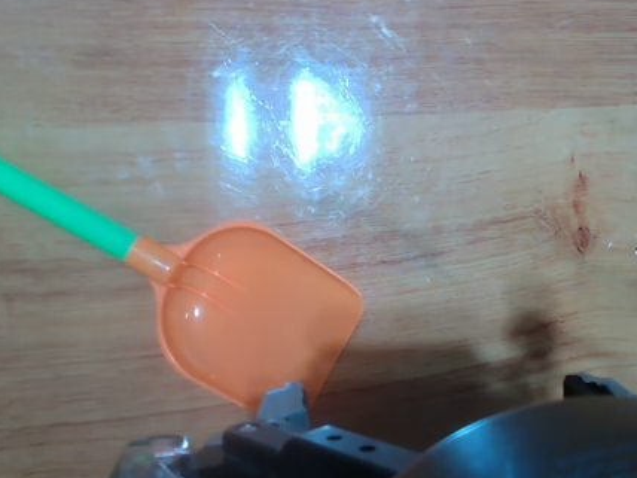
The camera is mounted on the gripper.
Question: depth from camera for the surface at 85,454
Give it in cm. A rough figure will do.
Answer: Approximately 43 centimetres.

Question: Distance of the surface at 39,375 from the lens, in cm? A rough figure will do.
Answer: Approximately 43 centimetres.

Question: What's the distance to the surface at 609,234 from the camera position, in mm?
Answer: Approximately 425 millimetres.

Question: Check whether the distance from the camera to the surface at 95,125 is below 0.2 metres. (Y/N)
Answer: N.

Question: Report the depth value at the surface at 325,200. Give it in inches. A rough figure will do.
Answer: Approximately 17 inches.

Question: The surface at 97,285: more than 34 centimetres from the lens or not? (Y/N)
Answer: Y.

